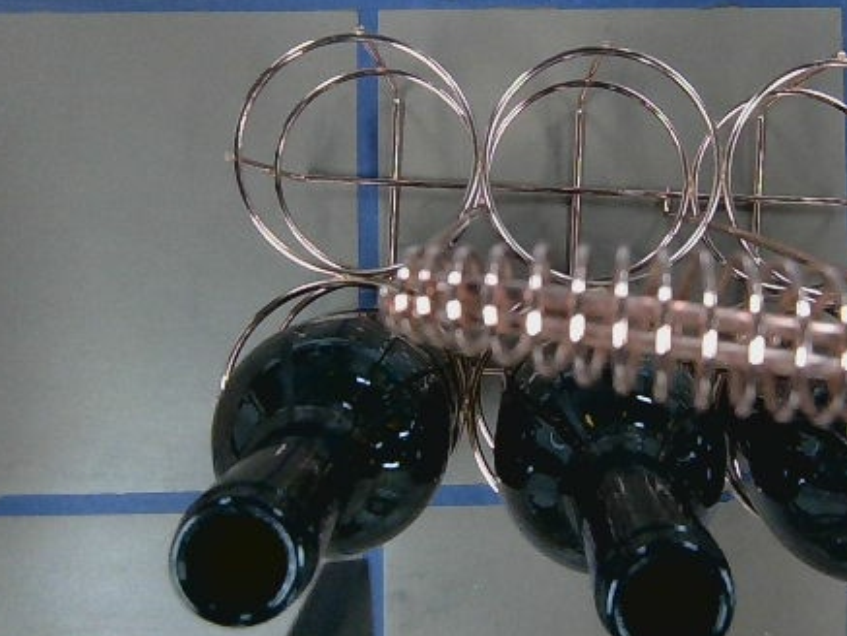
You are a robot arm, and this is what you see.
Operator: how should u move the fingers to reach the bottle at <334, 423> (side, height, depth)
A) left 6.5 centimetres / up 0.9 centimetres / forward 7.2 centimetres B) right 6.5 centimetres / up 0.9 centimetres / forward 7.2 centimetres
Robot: A
